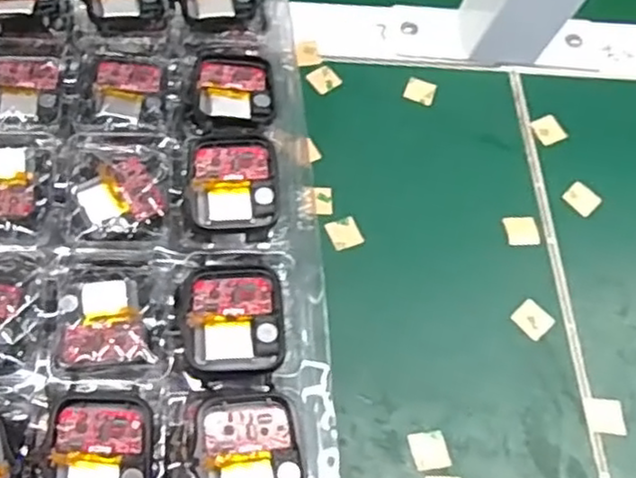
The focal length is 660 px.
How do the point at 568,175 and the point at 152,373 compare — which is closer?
the point at 152,373

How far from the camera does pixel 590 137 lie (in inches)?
16.02

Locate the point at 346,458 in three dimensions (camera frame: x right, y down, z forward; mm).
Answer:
(11, 95, 300)

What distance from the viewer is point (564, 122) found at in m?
0.408

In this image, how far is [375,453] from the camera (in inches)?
12.02

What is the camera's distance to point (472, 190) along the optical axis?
37.6cm

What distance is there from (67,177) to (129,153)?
0.030m

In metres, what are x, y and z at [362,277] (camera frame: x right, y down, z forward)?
(0.020, 0.019, 0.341)

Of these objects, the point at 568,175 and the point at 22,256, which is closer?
the point at 22,256

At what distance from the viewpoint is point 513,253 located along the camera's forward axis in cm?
36.5

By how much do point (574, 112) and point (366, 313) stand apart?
0.581ft

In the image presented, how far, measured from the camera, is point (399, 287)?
0.345m

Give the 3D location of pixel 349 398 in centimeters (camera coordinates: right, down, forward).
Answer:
(1.2, 7.2, 31.2)

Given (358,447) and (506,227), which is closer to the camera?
(358,447)

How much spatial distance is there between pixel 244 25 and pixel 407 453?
21.1 centimetres

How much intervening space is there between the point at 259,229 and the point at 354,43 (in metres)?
0.172

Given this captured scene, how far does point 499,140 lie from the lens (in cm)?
39.1

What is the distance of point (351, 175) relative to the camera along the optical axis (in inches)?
14.22

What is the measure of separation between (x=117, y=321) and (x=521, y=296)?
20.1cm

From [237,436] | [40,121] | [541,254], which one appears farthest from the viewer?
[541,254]

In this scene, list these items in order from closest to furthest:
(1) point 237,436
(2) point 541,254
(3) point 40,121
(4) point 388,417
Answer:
(1) point 237,436
(3) point 40,121
(4) point 388,417
(2) point 541,254

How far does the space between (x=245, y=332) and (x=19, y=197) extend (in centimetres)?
11.4

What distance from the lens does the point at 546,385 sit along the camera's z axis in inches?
13.30
